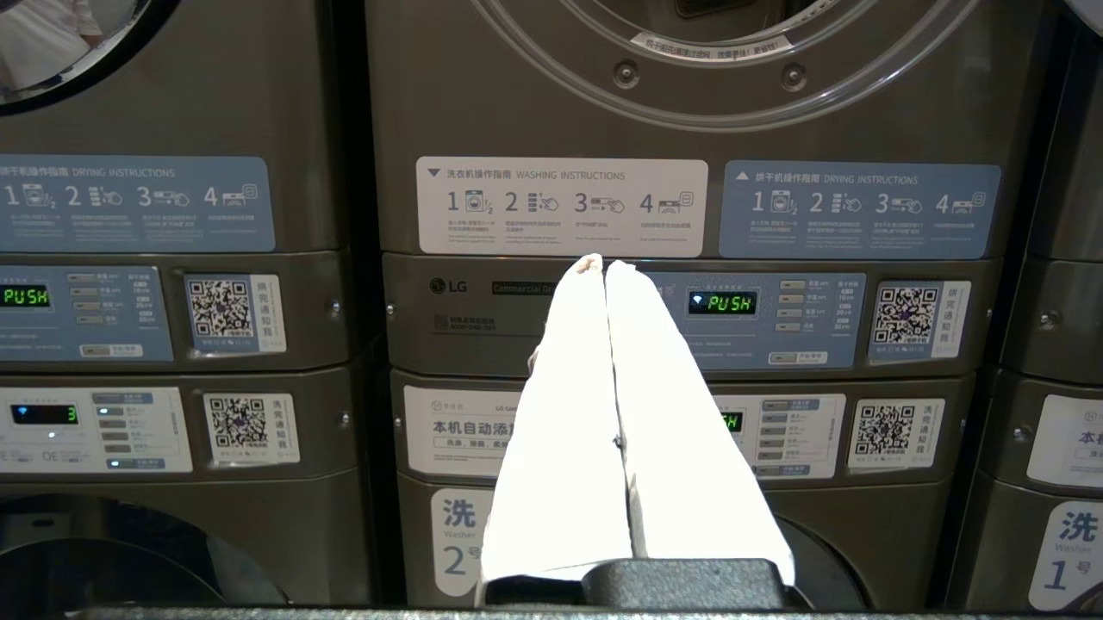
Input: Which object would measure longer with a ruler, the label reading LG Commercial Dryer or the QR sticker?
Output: label reading LG Commercial Dryer
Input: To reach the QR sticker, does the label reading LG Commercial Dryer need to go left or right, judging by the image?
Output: right
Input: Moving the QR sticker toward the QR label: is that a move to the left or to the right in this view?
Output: left
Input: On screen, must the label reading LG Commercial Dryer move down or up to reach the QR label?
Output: down
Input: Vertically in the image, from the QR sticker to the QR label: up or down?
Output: down
